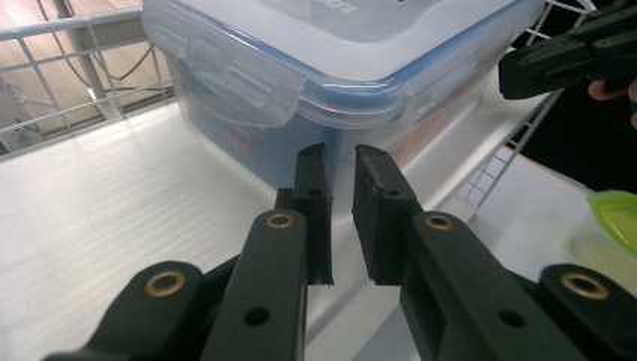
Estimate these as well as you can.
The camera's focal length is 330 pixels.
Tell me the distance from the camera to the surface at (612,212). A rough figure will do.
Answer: 0.36 metres
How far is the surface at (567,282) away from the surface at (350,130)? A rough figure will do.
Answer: 0.08 metres
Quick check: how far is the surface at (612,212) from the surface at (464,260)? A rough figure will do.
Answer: 0.43 metres
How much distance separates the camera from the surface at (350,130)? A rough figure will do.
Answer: 0.12 metres
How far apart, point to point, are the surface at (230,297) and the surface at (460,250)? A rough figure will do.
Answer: 0.05 metres
